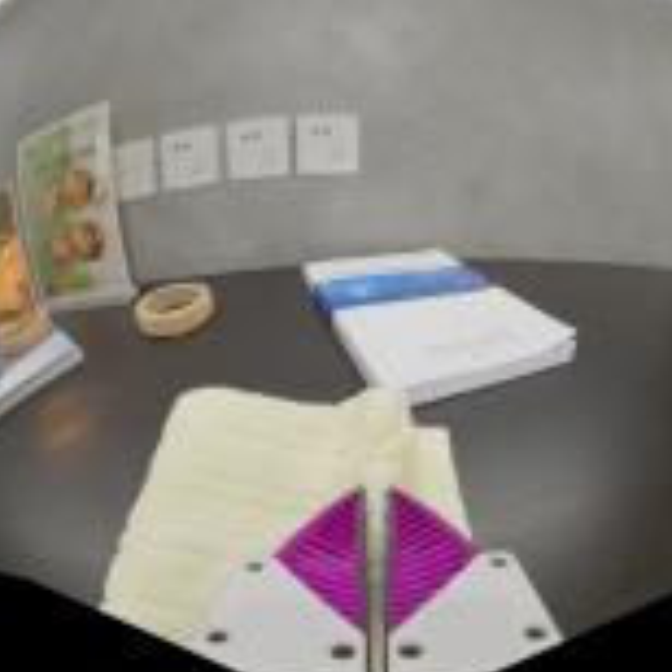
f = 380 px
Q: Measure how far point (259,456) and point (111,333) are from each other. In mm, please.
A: roughly 345mm
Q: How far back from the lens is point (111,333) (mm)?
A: roughly 433mm
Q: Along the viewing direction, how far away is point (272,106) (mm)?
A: roughly 468mm
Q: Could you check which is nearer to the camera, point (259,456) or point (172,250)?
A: point (259,456)
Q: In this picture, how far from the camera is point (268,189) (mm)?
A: roughly 526mm
